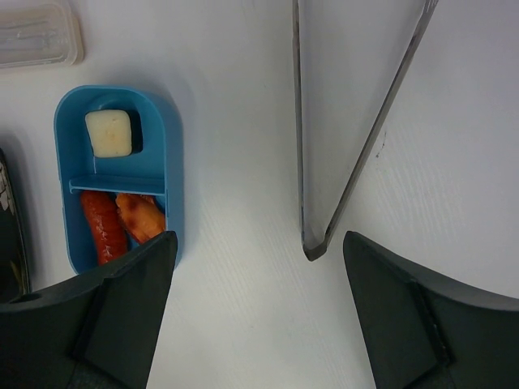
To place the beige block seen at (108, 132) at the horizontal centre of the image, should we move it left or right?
right
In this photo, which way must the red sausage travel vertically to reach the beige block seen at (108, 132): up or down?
up
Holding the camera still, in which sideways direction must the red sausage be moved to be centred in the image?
right
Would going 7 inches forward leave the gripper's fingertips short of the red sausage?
nope
